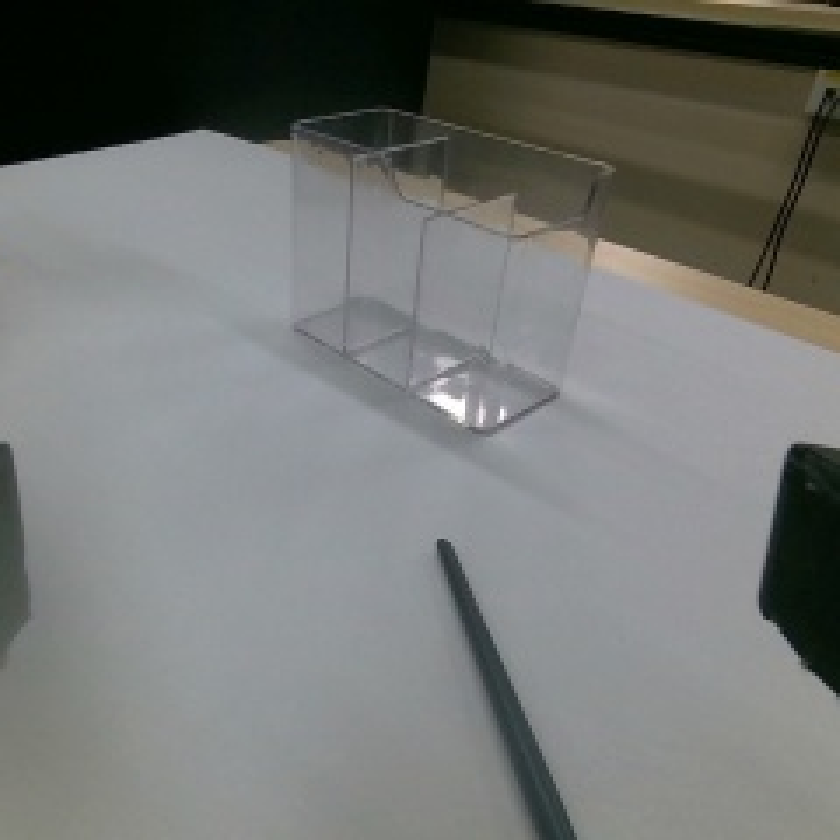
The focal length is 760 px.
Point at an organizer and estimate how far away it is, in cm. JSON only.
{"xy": [449, 215], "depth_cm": 28.1}
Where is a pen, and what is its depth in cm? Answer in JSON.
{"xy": [537, 778], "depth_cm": 18.3}
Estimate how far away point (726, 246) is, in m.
1.436
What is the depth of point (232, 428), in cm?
31.3
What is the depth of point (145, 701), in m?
0.204
